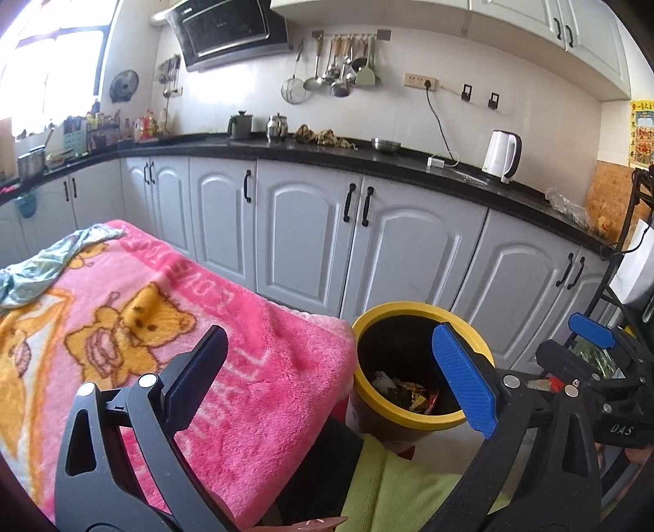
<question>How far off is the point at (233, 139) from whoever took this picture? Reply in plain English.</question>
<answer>Approximately 4.0 feet.</answer>
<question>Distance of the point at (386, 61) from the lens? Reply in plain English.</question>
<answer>Its depth is about 3.1 feet.</answer>
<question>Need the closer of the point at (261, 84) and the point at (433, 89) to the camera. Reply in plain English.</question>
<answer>Closer: the point at (433, 89)</answer>
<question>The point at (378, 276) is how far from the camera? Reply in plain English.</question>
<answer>The point at (378, 276) sits about 2.8 feet away.</answer>
